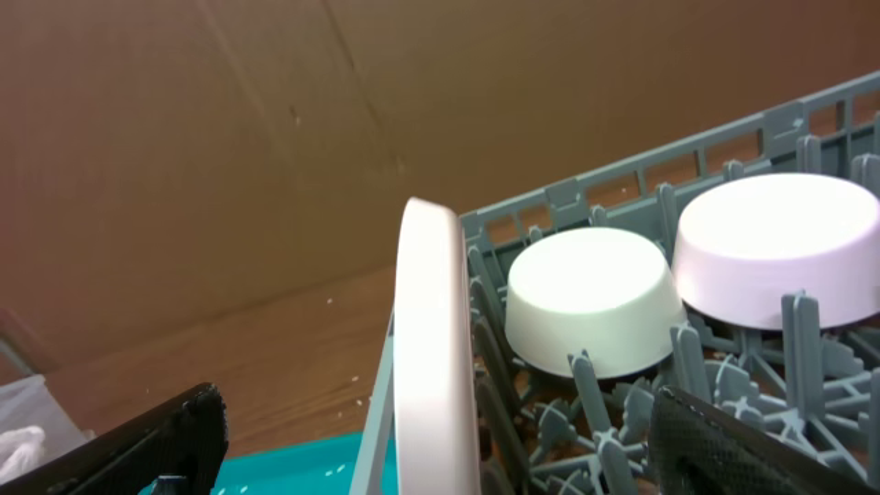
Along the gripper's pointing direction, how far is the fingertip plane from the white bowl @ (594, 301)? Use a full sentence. In the gripper's forward direction, the gap from the tips to the white bowl @ (594, 301) measures 14.7 cm.
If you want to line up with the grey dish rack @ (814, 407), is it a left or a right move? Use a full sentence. With the gripper as reference, the grey dish rack sits to the right.
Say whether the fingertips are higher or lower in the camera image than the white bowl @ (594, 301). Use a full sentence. In the camera image, the fingertips appear lower than the white bowl @ (594, 301).
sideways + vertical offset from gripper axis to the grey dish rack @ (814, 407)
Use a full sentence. In the gripper's own frame, pointing the fingers straight at the grey dish rack @ (814, 407) calls for a shift of 19.6 cm right and 10.1 cm down.
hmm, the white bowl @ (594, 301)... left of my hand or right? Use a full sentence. The white bowl @ (594, 301) lies to the gripper's right.
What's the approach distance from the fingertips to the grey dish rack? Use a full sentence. The along-axis distance from the fingertips to the grey dish rack works out to 10.3 cm.
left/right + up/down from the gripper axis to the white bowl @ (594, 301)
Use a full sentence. To center the white bowl @ (594, 301) on the tool axis, the gripper moves 8.9 cm right and 6.4 cm down.
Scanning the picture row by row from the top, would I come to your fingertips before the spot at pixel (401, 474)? Yes.
